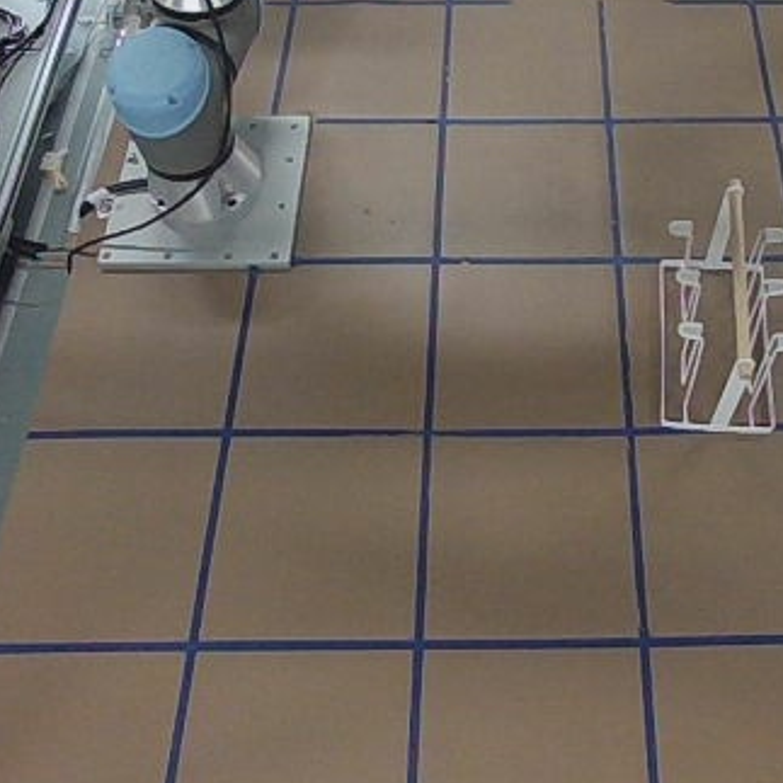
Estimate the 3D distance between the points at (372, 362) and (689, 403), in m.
0.392
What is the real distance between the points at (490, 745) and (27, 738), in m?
0.467
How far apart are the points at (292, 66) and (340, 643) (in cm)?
83.8
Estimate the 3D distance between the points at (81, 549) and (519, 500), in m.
0.493
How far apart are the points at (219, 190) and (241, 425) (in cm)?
31.2
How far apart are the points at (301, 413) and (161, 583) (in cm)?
23.9
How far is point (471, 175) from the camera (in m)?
1.251
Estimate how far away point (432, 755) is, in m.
0.894
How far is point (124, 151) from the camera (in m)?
1.259
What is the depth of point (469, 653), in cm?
93.9
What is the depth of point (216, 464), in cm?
104.6
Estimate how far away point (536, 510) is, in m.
1.018
